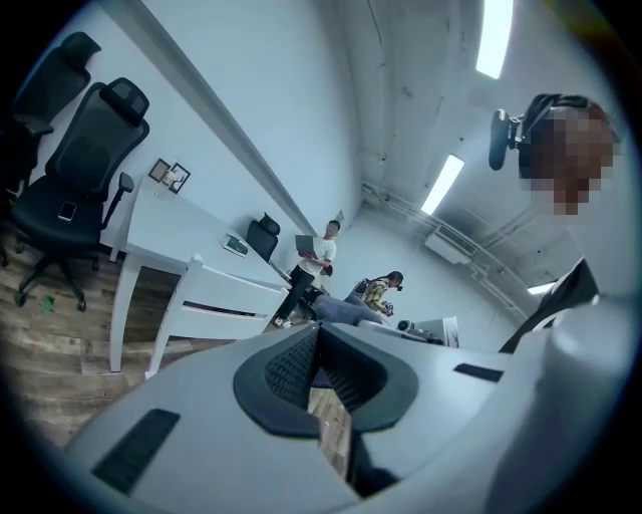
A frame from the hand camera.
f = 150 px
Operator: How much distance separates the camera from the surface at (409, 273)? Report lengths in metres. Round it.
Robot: 3.1 m.
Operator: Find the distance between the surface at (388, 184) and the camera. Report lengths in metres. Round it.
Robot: 2.9 m.
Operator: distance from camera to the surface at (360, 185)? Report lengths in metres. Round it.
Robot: 3.1 m.
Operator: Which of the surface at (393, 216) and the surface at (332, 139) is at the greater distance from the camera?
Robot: The surface at (393, 216).
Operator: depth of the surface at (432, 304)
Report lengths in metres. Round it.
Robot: 2.8 m.
